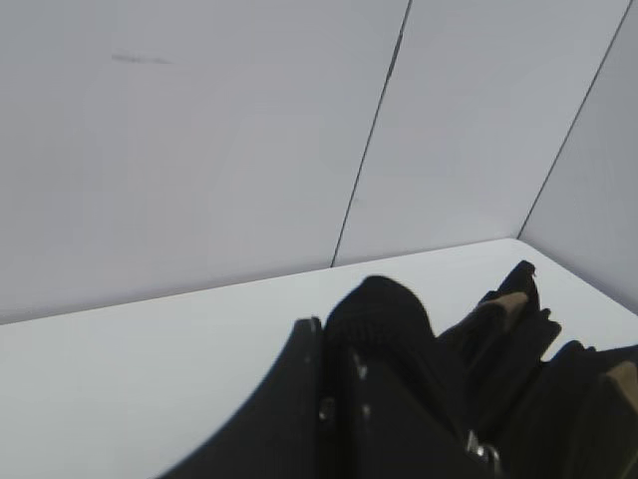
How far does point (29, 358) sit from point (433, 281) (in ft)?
1.451

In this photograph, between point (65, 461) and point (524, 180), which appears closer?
point (65, 461)

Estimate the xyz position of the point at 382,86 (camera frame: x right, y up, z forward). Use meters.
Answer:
(0.064, 0.147, 0.516)

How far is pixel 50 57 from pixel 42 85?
0.066 feet

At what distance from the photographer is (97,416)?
344mm

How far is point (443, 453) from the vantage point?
6.7 centimetres

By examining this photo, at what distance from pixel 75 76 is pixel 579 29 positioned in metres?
0.613

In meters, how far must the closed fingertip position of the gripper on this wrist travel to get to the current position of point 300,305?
0.395

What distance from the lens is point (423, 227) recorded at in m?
0.674

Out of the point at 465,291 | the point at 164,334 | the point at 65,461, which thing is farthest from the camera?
the point at 465,291

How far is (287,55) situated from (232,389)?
291 millimetres

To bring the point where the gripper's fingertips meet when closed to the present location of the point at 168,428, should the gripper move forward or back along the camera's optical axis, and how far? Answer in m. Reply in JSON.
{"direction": "forward", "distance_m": 0.233}

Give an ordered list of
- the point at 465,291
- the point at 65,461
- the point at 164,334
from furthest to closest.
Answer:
the point at 465,291
the point at 164,334
the point at 65,461

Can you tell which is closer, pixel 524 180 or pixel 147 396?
pixel 147 396

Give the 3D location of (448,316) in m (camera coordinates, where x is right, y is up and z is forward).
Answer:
(0.144, -0.104, 0.561)

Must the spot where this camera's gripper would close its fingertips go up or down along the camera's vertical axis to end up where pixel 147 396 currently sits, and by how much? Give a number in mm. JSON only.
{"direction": "down", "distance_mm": 97}

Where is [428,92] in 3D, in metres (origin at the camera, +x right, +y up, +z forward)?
(0.120, 0.151, 0.556)

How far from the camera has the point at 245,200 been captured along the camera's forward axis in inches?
19.27

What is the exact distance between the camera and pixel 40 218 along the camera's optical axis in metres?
0.383

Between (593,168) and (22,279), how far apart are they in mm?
739

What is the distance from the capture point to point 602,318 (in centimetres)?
63.7

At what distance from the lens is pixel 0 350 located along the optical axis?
37.2 centimetres

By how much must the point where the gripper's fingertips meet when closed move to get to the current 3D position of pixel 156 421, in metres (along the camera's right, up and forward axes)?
(-0.122, -0.109, 0.236)

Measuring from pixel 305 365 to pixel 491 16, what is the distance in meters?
0.562

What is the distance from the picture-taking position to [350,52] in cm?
47.5

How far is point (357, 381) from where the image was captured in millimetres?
88

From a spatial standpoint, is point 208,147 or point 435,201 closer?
point 208,147
